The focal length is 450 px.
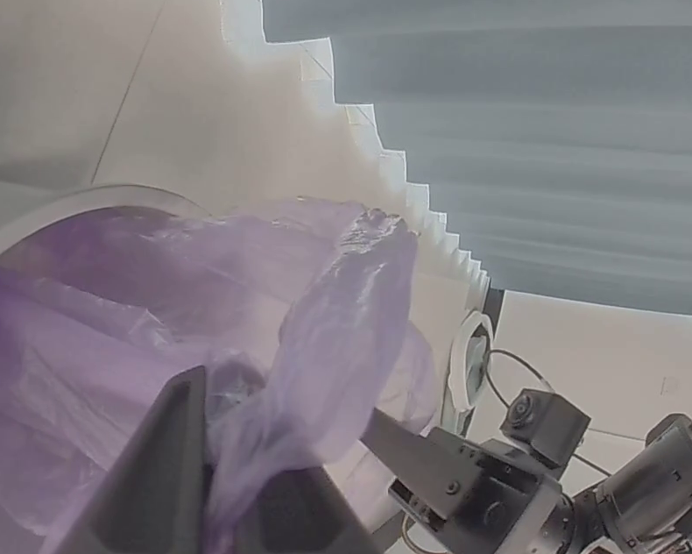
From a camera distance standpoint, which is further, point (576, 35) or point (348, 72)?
point (348, 72)

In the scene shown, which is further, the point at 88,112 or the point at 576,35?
the point at 576,35

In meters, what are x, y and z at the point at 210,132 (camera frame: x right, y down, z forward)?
(-0.176, -0.188, 0.564)

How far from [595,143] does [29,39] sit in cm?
80.4

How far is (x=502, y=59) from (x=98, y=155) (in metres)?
0.518

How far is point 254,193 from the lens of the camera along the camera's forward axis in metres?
0.679

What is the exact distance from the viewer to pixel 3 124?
1.024 feet

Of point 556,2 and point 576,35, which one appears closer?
point 556,2

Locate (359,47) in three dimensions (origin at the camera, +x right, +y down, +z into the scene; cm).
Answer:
(3.4, -33.1, 62.5)

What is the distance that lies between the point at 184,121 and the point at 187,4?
15.2 cm

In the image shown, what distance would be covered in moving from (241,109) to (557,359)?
199.6 centimetres

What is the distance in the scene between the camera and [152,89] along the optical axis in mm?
459

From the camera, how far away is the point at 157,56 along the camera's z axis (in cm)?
45.0

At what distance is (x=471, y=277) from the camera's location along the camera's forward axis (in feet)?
6.466

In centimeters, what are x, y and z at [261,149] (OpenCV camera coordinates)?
(-12.5, -19.2, 67.0)

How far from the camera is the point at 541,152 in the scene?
767mm

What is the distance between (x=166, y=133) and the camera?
1.627ft

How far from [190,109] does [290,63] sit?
0.779 feet

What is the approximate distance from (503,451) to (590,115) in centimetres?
60.4

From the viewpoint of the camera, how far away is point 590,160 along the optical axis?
741 mm

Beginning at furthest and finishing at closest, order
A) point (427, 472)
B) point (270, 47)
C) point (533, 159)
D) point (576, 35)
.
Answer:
point (533, 159), point (270, 47), point (576, 35), point (427, 472)

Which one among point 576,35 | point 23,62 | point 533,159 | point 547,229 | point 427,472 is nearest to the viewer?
point 427,472

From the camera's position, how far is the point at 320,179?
2.752 ft
